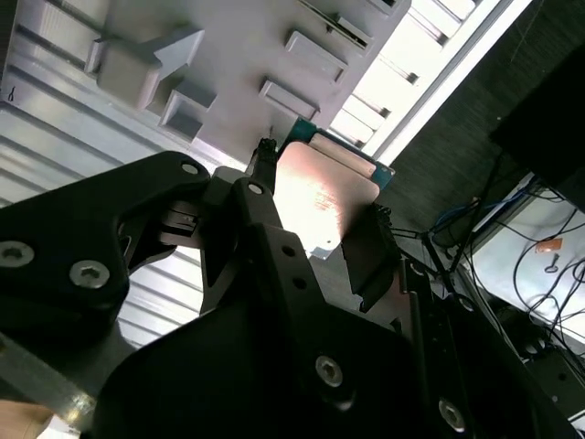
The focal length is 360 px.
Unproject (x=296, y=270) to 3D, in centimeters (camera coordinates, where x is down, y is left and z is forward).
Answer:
(1.2, -0.1, 8.1)

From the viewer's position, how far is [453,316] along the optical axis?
10.7cm

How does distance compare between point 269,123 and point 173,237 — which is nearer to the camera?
point 173,237

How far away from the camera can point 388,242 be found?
131 mm

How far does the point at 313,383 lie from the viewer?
58 millimetres

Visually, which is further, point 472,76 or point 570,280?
point 570,280

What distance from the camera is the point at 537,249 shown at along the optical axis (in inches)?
52.46

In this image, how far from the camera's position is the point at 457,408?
68 millimetres

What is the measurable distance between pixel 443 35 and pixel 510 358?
312 millimetres

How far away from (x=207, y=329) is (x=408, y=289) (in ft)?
0.20

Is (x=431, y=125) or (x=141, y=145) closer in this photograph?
(x=141, y=145)

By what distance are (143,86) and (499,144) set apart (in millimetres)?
1261

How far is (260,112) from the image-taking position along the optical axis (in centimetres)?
35.2

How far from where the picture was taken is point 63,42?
0.33 meters

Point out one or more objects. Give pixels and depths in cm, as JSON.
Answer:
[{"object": "cpu", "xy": [320, 196], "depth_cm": 14.4}]

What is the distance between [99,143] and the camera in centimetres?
37.8

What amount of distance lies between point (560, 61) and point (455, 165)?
0.42 meters

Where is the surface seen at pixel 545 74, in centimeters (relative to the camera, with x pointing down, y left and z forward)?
(-45.1, -80.0, 112.7)
